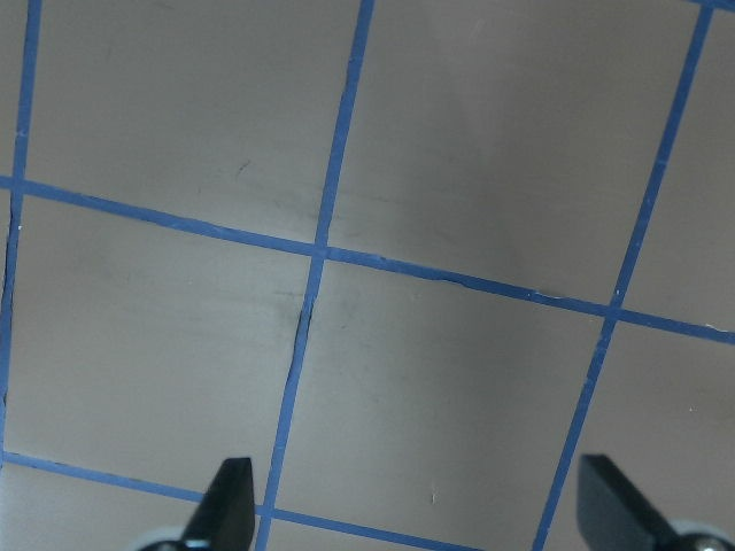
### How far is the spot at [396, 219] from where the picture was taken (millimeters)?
416 millimeters

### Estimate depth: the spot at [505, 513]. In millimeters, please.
466 millimeters

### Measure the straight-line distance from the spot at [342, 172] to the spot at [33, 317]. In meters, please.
0.282 meters

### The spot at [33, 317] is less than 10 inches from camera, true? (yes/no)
no

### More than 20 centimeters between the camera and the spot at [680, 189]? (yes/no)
yes

